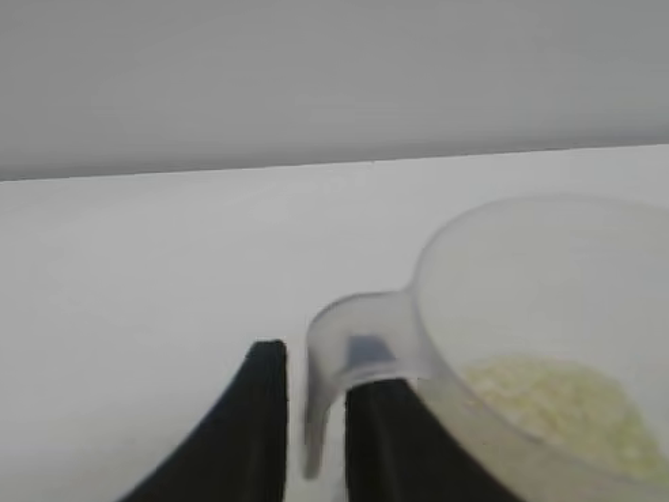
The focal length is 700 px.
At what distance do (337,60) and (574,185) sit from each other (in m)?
0.116

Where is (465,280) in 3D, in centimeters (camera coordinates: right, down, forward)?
(4.2, 1.0, 22.7)

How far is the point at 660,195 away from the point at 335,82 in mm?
147

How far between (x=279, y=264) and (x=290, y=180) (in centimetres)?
6.0

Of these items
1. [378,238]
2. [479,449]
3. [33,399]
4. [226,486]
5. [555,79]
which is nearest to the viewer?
[226,486]

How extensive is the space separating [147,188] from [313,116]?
7.7 centimetres

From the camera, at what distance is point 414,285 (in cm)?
24.1

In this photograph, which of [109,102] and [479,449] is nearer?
[479,449]

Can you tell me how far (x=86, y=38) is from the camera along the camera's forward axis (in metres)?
0.262

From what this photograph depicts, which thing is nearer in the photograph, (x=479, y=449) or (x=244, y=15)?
(x=479, y=449)

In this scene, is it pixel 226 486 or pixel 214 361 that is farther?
pixel 214 361

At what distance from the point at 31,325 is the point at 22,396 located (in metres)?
0.029

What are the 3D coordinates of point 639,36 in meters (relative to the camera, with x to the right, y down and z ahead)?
(0.132, -0.093, 0.307)

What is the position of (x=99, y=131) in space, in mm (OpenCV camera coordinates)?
(-97, -50, 288)

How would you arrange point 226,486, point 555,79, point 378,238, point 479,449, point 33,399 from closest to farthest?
point 226,486, point 479,449, point 33,399, point 378,238, point 555,79

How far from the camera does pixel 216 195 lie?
0.284 m

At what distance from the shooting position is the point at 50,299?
0.226m

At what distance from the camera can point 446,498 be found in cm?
7.6

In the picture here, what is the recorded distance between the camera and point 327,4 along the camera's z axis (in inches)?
10.69

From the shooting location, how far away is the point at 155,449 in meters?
0.181

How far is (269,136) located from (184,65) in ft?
0.159

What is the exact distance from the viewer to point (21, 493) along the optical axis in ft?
0.552

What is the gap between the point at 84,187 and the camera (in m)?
0.283
